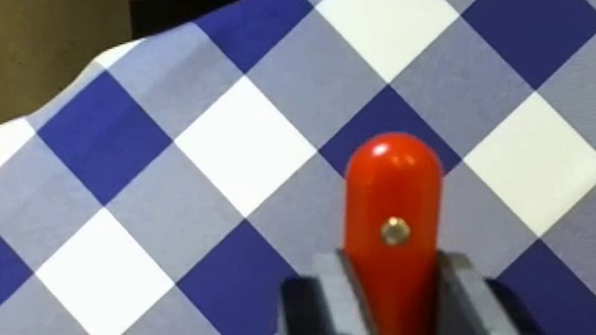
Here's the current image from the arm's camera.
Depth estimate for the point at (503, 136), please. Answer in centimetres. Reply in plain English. The camera's distance to the point at (503, 136) comes out to 36.1 cm.
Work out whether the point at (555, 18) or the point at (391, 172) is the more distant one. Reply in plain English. Out of the point at (555, 18) and the point at (391, 172), the one further from the camera is the point at (555, 18).
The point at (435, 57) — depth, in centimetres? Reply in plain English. The point at (435, 57) sits 36.4 cm from the camera.
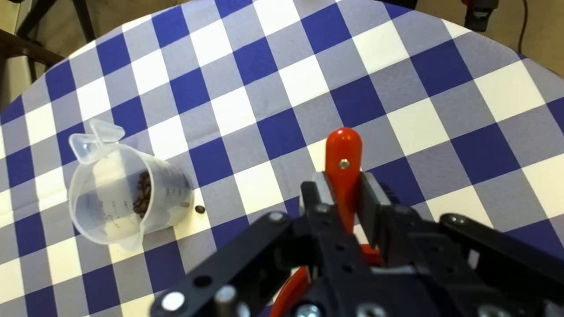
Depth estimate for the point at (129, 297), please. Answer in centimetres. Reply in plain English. The camera's distance to the point at (129, 297) comes out to 34.7 cm.
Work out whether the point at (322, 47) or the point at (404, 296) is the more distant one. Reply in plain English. Out of the point at (322, 47) and the point at (404, 296), the one further from the camera is the point at (322, 47).
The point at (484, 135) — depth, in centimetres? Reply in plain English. The point at (484, 135) sits 28.8 cm from the camera.
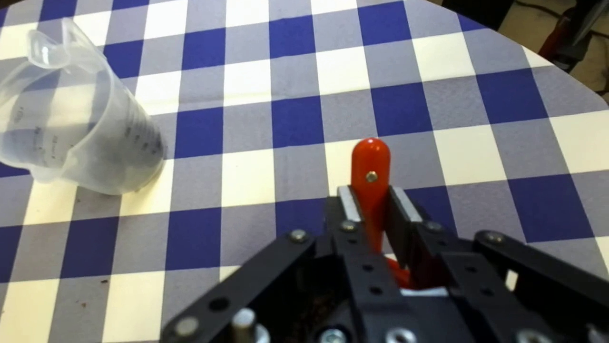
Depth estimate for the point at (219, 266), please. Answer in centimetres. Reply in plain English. The camera's distance to the point at (219, 266) comes out to 25.0 cm.
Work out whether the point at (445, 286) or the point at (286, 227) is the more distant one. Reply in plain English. Out of the point at (445, 286) and the point at (286, 227), the one further from the camera is the point at (286, 227).
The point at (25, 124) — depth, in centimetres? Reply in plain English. The point at (25, 124) sits 23.8 cm from the camera.
